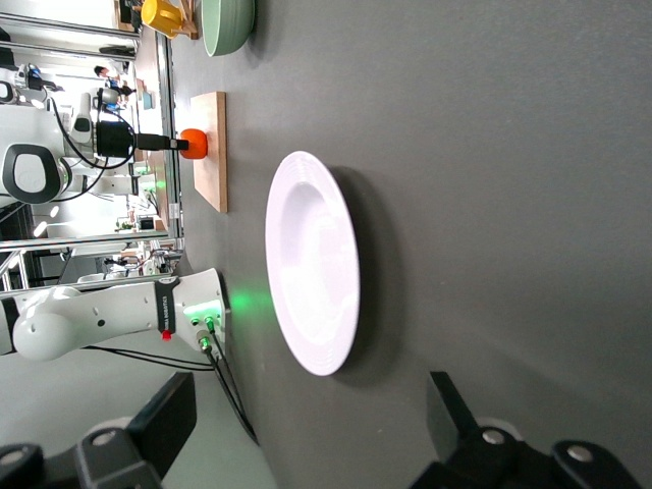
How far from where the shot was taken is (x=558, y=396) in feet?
0.650

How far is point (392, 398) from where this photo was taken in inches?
13.04

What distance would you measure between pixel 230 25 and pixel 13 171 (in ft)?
2.048

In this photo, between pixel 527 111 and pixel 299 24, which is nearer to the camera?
pixel 527 111

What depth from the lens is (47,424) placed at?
826mm

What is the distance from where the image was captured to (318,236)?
414 mm

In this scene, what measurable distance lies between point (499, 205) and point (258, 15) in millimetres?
485

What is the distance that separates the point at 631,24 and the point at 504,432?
0.543 ft

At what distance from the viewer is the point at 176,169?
1886 millimetres

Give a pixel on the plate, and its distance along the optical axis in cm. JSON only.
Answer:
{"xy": [311, 263], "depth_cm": 43.4}

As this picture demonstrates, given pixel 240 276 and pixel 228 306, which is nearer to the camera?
pixel 240 276

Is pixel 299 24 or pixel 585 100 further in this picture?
pixel 299 24

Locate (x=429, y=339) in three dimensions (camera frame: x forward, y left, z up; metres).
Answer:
(0.283, -0.072, -0.068)

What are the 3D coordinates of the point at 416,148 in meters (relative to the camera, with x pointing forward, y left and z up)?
(0.277, -0.061, 0.069)

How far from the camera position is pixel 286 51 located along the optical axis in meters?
0.468

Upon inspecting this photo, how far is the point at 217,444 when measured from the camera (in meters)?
0.763

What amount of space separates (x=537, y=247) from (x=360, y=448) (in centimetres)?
28.5

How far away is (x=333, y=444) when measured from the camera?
0.446 metres
